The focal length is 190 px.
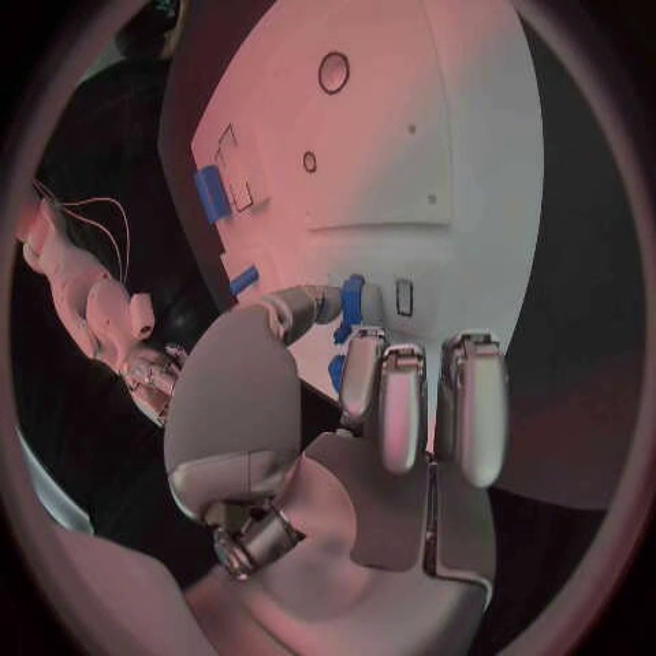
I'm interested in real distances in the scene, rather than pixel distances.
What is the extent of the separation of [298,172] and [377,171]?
0.06 m

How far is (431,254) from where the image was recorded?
9.8cm

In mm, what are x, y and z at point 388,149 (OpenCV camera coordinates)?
(32, -76, 80)

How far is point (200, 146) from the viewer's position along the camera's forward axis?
0.18 metres

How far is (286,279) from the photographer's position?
204mm

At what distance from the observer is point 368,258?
0.415ft

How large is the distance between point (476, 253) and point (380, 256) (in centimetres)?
6.1

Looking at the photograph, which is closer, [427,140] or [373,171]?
[427,140]

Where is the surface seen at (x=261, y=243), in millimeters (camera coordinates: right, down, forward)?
(-81, -77, 200)

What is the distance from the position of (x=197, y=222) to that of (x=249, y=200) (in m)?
0.30

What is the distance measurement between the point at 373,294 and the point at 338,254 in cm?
3.9

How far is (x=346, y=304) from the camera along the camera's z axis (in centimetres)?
13.1

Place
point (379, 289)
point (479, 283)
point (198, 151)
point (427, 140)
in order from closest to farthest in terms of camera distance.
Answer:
point (427, 140), point (479, 283), point (379, 289), point (198, 151)

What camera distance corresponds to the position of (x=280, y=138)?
0.11 metres

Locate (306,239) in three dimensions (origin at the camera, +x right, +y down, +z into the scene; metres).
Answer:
(-0.021, -0.061, 0.156)

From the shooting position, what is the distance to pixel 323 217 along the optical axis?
12.8 centimetres

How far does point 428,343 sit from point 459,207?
0.265 ft

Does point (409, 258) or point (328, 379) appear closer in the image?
point (409, 258)

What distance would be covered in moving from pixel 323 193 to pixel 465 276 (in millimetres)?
104

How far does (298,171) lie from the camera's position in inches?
4.74

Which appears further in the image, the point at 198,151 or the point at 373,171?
the point at 198,151

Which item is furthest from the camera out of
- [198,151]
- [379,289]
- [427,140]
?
[198,151]

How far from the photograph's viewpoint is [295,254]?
0.572 ft
